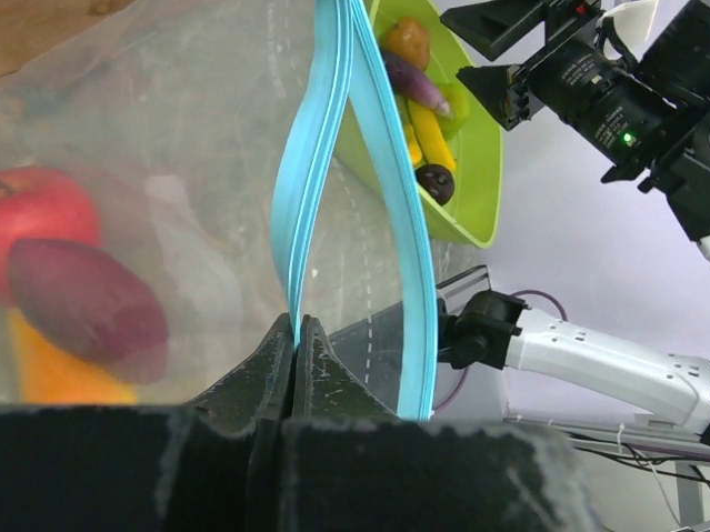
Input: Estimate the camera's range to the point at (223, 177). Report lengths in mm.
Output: Approximately 445 millimeters
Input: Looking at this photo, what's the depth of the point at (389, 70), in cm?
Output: Approximately 63.5 centimeters
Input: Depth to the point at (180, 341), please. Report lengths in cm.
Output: Approximately 38.5 centimeters
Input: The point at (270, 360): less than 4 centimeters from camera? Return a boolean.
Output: False
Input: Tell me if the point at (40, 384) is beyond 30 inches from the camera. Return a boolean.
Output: False
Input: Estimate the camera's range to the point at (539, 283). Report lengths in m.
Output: Approximately 0.839 meters
